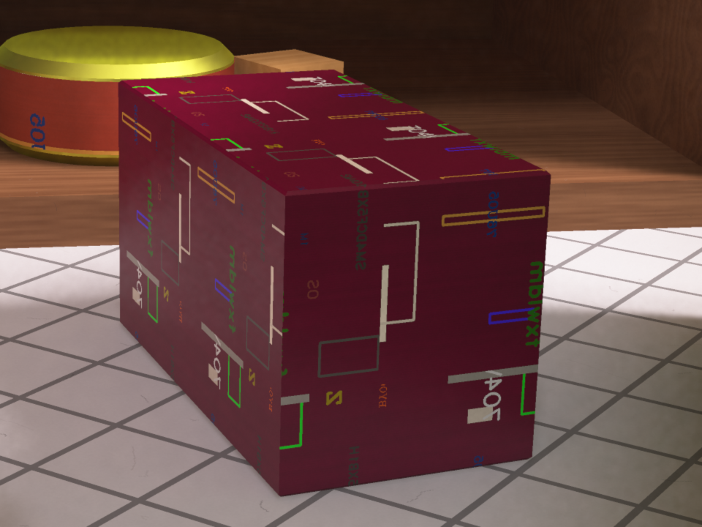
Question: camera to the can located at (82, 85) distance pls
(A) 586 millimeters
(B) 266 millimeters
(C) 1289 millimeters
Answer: A

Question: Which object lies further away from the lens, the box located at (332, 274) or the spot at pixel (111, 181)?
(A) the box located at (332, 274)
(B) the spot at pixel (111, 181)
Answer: B

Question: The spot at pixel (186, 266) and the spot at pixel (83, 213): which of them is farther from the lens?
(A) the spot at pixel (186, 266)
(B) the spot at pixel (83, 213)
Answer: B

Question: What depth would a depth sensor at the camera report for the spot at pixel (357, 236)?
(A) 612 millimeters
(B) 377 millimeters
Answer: B

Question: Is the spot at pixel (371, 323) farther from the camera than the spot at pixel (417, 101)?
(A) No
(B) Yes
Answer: A

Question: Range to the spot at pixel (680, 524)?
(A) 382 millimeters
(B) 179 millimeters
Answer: A

